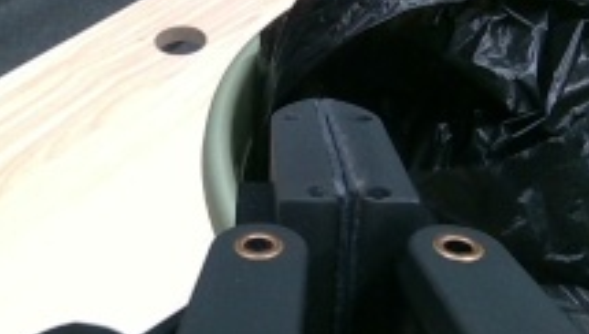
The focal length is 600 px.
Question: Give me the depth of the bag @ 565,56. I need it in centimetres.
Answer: 16.3

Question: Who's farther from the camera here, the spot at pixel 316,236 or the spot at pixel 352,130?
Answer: spot at pixel 352,130

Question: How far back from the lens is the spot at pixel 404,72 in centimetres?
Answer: 16.2

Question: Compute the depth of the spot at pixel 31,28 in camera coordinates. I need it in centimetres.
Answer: 164.6

